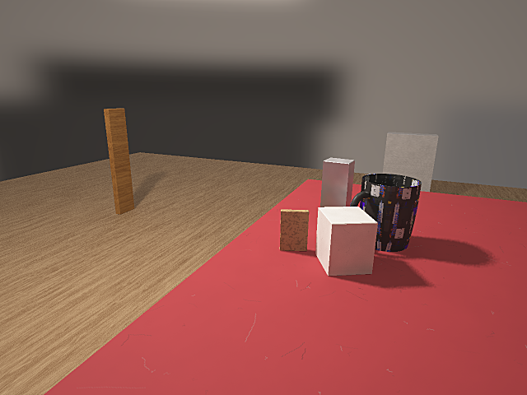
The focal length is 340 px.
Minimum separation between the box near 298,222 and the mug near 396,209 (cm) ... 6
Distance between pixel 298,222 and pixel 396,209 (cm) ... 13
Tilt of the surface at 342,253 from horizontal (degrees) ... 90
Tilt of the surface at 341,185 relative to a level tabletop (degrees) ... 90
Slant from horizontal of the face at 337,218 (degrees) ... 0
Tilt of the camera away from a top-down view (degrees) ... 73
